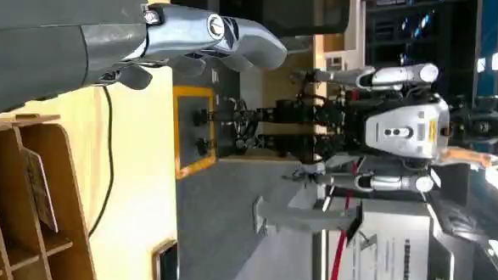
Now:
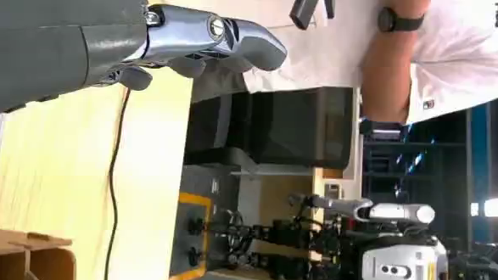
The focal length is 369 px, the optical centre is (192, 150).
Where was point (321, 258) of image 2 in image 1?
[325, 130]
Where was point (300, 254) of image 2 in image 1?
[305, 129]
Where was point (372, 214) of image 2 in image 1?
[375, 80]
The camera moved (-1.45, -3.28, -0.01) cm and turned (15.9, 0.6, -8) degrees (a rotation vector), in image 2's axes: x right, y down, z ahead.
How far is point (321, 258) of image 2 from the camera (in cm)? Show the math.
Match in image 1: (325, 130)
Lens distortion: small
With the camera's turn undone = (325, 130) rotated by (-15.9, -0.6, 8) degrees = (319, 253)
Disparity in y = 253 - 258 = -5 px, too small to triangulate
Depth ≈ 217.7 cm
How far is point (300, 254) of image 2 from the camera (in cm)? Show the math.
Match in image 1: (305, 129)
Lens distortion: small
With the camera's turn undone = (305, 129) rotated by (-15.9, -0.6, 8) degrees = (299, 249)
Disparity in y = 249 - 254 = -5 px, too small to triangulate
Depth ≈ 229.9 cm
